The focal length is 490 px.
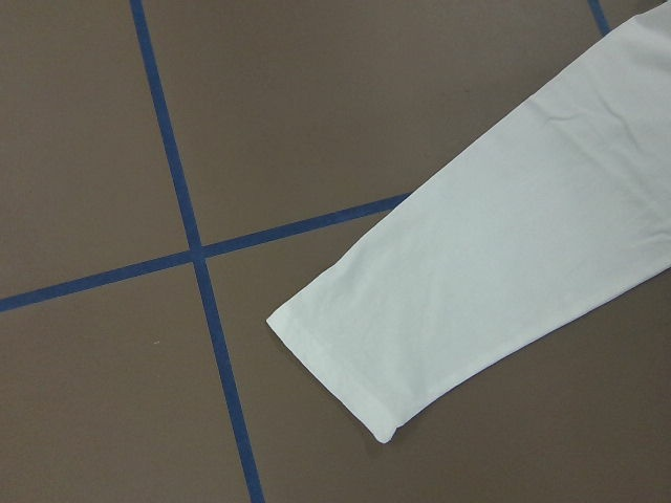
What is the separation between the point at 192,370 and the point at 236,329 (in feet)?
0.147

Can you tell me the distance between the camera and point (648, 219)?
0.408 metres

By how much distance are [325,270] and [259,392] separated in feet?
0.350

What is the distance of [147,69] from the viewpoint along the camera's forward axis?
411mm

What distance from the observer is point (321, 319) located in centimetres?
38.3

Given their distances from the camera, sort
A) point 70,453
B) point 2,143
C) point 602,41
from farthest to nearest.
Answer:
1. point 602,41
2. point 2,143
3. point 70,453

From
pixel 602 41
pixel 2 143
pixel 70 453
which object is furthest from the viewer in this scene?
pixel 602 41

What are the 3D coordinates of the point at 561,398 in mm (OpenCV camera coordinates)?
(177, 114, 384)

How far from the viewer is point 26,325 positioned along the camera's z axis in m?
0.373

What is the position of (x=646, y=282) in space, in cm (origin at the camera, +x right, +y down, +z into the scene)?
(25.6, 2.3, 40.2)

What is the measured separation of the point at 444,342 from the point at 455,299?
0.035 m

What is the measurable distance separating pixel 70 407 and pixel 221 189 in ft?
0.660

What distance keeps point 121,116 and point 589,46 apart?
41.3 centimetres

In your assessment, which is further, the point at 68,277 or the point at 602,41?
the point at 602,41

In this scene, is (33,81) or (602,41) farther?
(602,41)

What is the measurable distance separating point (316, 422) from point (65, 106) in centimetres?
32.8

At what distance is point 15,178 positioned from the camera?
1.282 feet

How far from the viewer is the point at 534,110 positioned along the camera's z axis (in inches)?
16.54

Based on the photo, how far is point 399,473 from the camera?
0.369m

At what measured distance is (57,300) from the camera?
0.377m

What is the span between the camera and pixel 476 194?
0.405 meters

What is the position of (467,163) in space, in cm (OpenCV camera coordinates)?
(11.0, -7.6, 40.9)

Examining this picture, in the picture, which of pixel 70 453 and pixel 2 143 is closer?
pixel 70 453
